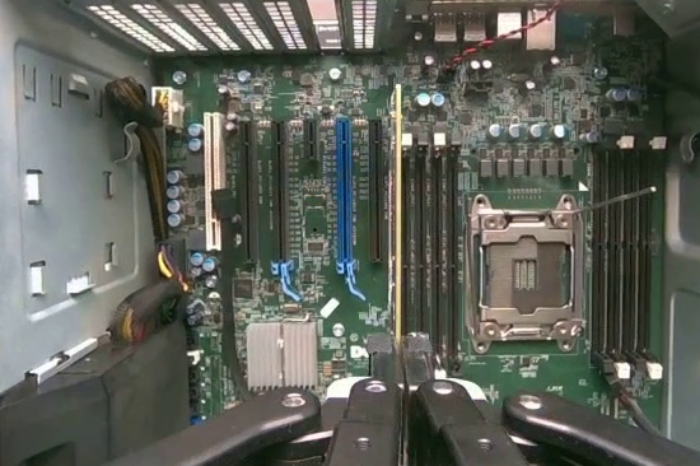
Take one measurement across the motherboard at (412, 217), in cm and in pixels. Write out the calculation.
Actual size ~ 31.7 cm
Opposite edges: (169, 218), (661, 216)
Size in pixels = sqrt((661 - 169)**2 + (218 - 216)**2) = 492 px
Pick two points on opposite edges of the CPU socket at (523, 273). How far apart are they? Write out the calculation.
Actual size ~ 8.4 cm
Opposite edges: (523, 210), (525, 339)
Size in pixels = sqrt((525 - 523)**2 + (339 - 210)**2) = 129 px
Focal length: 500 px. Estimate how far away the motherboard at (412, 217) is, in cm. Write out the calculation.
Distance from the camera = focal length * actual size / size in pixels = 500 * 31.7 / 492 = 32.2 cm
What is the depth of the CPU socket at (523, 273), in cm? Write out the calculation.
Distance from the camera = focal length * actual size / size in pixels = 500 * 8.4 / 129 = 32.6 cm
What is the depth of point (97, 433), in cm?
20.8
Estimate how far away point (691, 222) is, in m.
0.304
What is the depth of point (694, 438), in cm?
30.0
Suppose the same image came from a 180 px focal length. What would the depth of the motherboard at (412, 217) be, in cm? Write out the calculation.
Distance from the camera = focal length * actual size / size in pixels = 180 * 31.7 / 492 = 11.6 cm
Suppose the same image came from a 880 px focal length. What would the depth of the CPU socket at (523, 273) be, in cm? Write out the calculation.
Distance from the camera = focal length * actual size / size in pixels = 880 * 8.4 / 129 = 57.3 cm
